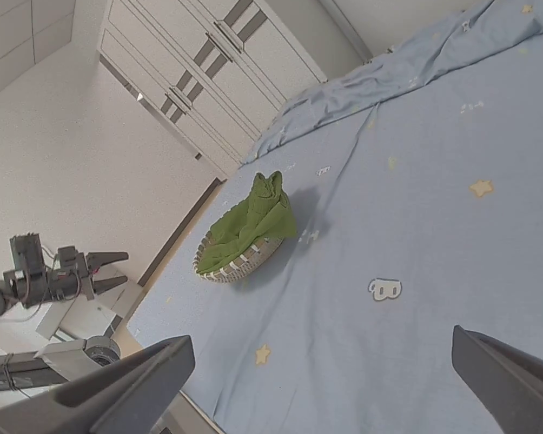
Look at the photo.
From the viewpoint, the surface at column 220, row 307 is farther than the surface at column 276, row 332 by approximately 0.2 metres.
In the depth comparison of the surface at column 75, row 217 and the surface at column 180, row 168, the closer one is the surface at column 75, row 217.
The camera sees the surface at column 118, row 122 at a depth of 3.2 metres.
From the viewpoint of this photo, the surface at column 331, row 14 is 1.5 metres away.
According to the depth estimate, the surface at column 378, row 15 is 1.4 metres from the camera.
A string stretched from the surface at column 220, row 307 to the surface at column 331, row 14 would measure 1.8 metres.
